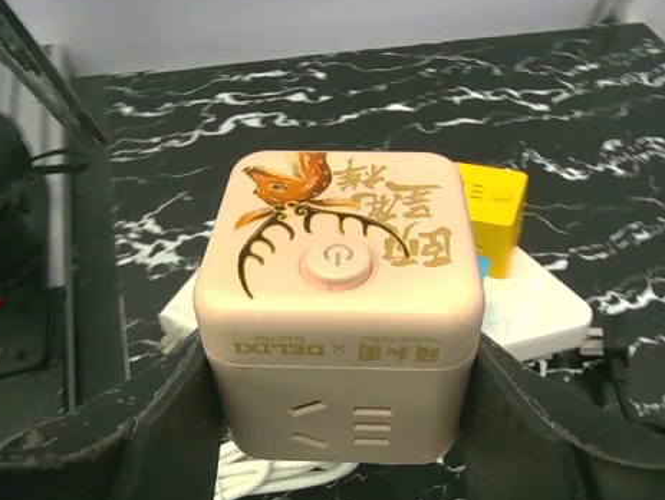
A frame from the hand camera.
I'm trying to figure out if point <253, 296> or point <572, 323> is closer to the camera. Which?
point <253, 296>

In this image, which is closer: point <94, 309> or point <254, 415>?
point <254, 415>

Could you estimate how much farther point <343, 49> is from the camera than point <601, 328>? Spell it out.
eleven inches

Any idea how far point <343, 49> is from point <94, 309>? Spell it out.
nineteen inches

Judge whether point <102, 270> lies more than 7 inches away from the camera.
yes

